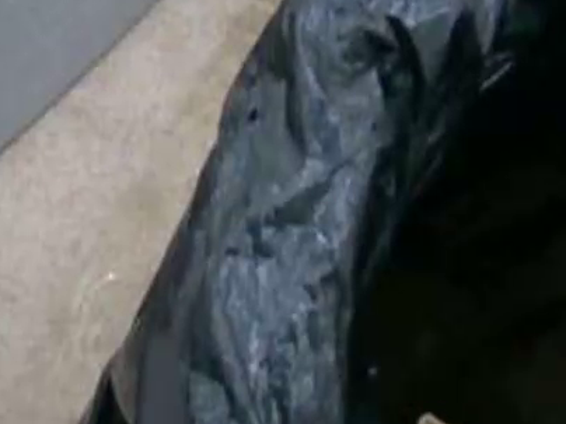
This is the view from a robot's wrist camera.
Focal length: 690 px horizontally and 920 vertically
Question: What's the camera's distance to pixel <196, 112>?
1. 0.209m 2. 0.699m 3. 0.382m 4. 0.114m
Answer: 2

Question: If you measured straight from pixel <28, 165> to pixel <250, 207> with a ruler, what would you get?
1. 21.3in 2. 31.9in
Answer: 1

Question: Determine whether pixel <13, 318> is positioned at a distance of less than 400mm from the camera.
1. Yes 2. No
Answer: 2

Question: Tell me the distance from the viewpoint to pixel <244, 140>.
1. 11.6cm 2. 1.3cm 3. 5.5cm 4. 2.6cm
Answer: 1

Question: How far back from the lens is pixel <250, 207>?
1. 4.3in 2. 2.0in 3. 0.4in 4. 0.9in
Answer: 1

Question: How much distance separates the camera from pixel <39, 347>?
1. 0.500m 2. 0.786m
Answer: 1

